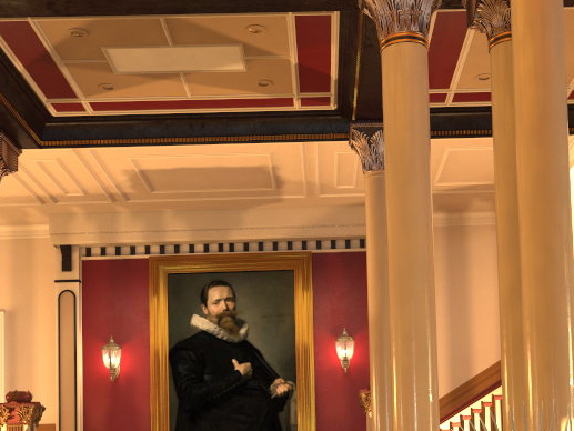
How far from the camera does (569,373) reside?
6.01m

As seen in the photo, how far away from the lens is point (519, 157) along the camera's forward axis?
6.52m

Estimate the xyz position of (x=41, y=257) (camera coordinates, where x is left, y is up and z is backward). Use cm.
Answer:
(387, -70, -1586)

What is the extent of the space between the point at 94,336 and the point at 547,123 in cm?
1027

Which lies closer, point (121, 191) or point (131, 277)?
point (121, 191)

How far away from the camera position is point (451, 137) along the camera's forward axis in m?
11.2

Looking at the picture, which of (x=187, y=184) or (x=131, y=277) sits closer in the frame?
(x=187, y=184)

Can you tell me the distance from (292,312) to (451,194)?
9.90 ft

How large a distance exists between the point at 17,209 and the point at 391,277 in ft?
30.4

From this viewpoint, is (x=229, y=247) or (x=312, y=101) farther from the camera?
(x=229, y=247)

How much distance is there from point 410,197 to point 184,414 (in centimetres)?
863

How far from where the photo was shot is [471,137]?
36.6 ft

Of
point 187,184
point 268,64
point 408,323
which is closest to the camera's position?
point 408,323

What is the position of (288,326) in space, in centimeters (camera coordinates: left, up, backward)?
(-3, -172, -1515)

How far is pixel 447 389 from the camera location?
1502 centimetres

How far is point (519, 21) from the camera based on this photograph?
6716 millimetres

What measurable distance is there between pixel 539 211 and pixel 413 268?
112cm

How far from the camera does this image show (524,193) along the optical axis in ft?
21.0

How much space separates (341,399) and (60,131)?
6103 mm

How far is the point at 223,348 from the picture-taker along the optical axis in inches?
594

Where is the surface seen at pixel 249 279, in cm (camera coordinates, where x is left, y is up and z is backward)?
(59, -101, -1537)

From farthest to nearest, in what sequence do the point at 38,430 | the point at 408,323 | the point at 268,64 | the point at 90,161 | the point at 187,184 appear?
the point at 38,430 → the point at 187,184 → the point at 90,161 → the point at 268,64 → the point at 408,323

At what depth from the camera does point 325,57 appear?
988 centimetres
